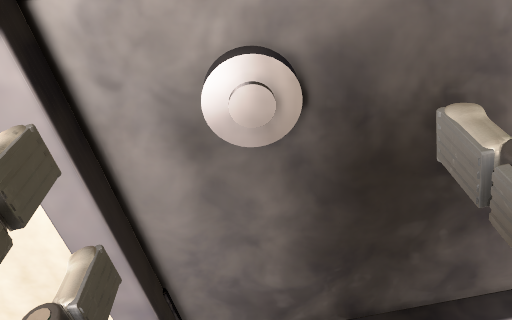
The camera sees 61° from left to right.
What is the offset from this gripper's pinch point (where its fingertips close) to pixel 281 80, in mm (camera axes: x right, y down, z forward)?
(14, -44, 62)

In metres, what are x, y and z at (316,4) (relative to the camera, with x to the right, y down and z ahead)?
(0.029, -0.075, 0.210)

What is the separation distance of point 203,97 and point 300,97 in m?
0.049

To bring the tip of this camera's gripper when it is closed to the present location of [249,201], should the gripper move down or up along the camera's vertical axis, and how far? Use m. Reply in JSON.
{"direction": "down", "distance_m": 0.021}

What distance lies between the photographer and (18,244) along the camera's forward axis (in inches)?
30.54

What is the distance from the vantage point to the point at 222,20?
0.212 m

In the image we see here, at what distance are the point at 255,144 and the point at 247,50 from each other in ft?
0.166

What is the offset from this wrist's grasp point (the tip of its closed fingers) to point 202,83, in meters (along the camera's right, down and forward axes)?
(-0.027, -0.045, 0.075)

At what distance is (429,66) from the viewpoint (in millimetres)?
229

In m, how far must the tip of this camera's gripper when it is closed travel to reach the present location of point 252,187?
0.112

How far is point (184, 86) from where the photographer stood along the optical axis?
0.752 ft

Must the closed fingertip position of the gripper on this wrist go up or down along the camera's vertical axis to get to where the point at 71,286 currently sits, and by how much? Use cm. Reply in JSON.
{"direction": "down", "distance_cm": 3.9}

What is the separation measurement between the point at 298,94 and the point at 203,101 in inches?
1.91

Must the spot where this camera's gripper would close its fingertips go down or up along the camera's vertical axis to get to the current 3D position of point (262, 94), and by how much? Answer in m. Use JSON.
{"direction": "up", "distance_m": 0.037}

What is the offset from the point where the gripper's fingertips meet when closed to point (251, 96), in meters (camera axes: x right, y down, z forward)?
(-0.001, -0.036, 0.061)

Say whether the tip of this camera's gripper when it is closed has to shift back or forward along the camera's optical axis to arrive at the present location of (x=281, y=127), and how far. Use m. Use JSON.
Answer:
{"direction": "forward", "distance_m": 0.076}

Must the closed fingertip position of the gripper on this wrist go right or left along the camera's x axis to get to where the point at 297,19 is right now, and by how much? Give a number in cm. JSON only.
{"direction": "right", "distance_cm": 2.1}

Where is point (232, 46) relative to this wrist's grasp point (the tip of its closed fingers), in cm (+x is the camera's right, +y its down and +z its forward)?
(-1.1, -6.2, 6.5)

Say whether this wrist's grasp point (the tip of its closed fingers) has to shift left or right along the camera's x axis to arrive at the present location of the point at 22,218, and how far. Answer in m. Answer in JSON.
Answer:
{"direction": "left", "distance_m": 0.066}

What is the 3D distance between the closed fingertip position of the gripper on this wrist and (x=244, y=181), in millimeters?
109
